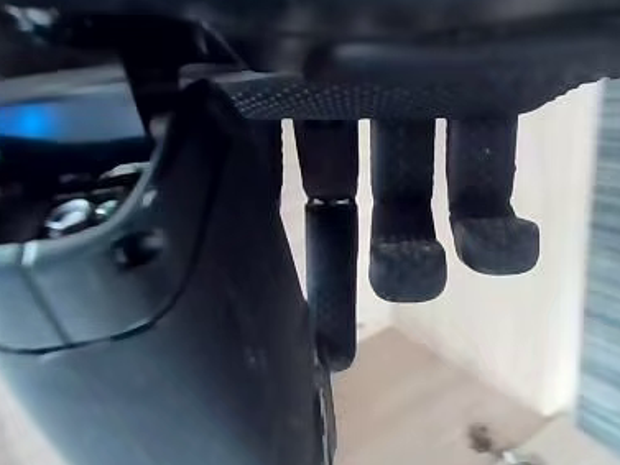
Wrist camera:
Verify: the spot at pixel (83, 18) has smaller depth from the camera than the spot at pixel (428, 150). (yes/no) yes
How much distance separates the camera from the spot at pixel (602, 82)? about 63 centimeters
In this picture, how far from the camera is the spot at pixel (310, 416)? about 8 centimeters
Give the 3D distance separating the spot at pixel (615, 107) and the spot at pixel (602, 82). about 4 centimeters
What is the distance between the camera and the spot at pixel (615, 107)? about 62 centimeters
